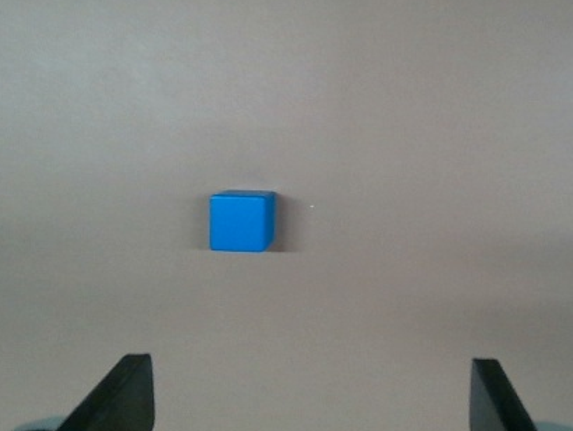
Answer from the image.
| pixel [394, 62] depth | 484 mm |
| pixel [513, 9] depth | 459 mm |
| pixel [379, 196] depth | 506 mm |
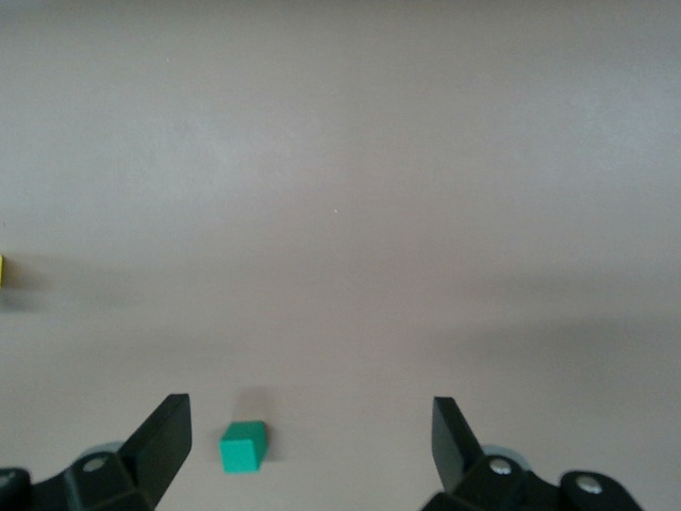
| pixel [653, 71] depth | 487 mm |
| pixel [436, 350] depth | 560 mm |
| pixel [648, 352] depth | 539 mm |
